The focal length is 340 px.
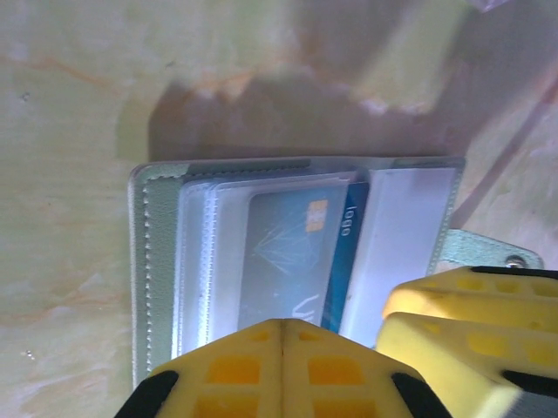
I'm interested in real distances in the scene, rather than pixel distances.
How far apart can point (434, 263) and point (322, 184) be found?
10.8 cm

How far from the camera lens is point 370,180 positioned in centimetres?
13.3

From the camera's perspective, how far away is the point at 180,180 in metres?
0.09

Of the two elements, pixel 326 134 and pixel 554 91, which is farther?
pixel 554 91

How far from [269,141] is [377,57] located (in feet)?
0.17

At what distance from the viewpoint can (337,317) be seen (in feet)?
0.47

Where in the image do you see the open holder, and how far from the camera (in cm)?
(139, 261), 9.4 cm

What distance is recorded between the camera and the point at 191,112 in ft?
0.29

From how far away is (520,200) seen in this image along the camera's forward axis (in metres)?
0.25

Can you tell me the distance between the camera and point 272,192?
10.4cm

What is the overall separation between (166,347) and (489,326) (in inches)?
3.85

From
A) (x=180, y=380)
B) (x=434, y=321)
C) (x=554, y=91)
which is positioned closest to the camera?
(x=180, y=380)

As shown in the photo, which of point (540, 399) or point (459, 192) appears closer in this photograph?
point (540, 399)

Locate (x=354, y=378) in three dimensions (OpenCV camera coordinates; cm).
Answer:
(1.5, 3.3, 6.7)

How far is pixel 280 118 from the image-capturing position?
106mm

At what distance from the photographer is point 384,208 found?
0.462 feet

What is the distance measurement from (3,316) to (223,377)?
55 mm

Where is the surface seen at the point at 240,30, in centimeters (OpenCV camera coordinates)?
(-1.0, -4.7, 9.0)
